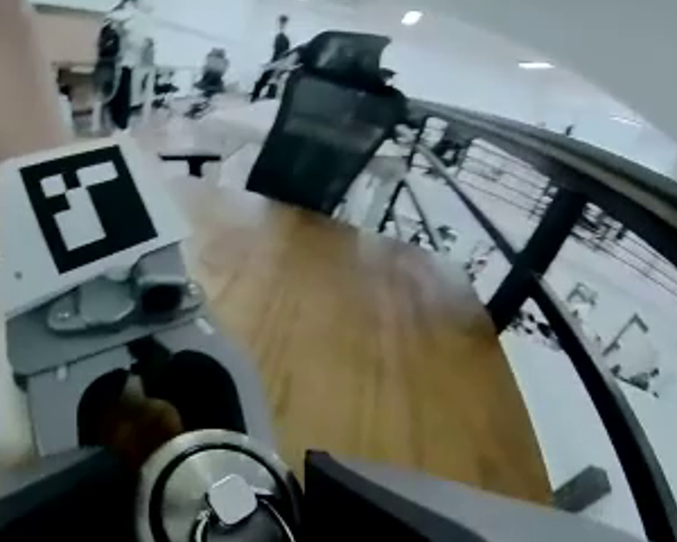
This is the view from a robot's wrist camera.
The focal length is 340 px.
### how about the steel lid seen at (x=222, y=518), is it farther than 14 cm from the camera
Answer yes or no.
No

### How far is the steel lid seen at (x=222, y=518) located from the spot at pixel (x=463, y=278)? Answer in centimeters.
Approximately 61.6 cm

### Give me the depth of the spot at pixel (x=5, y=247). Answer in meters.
Approximately 0.085 m

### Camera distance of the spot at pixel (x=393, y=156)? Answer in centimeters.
Approximately 128.8 cm

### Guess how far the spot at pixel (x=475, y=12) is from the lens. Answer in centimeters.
Approximately 353.4 cm

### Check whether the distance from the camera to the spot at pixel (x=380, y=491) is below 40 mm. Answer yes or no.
No

